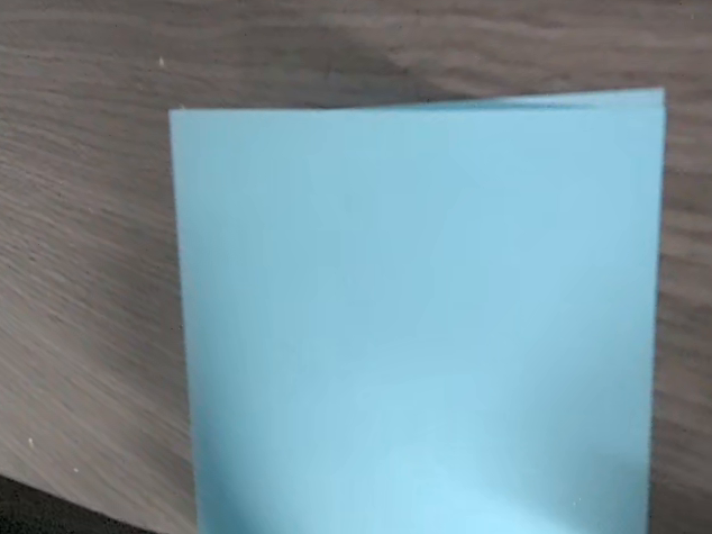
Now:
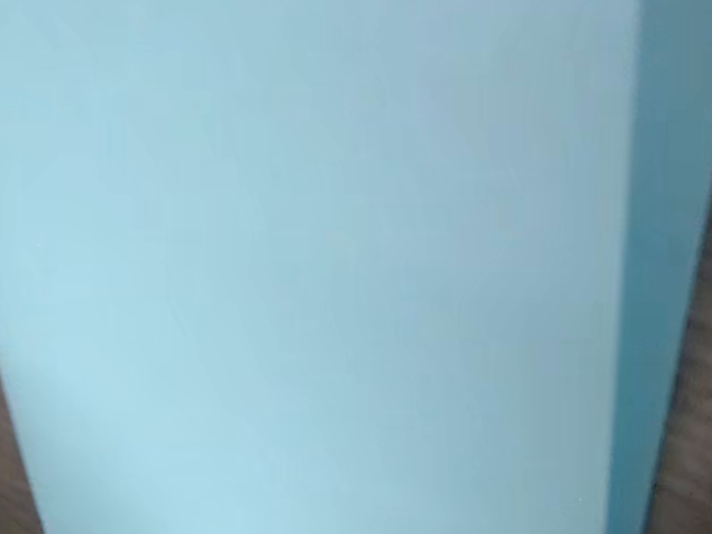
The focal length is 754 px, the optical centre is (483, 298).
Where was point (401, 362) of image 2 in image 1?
[547, 454]
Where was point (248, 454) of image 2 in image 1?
[434, 524]
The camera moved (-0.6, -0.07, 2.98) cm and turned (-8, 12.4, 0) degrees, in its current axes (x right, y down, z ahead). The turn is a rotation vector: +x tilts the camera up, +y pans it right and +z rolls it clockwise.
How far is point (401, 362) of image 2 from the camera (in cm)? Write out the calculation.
Same point in image 1: (547, 454)
Lens distortion: small, but non-square pixels can throw off triangulation
Depth ≈ 8.2 cm
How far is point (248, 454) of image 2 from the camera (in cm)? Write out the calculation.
Same point in image 1: (434, 524)
Lens distortion: small, but non-square pixels can throw off triangulation
Depth ≈ 9.6 cm
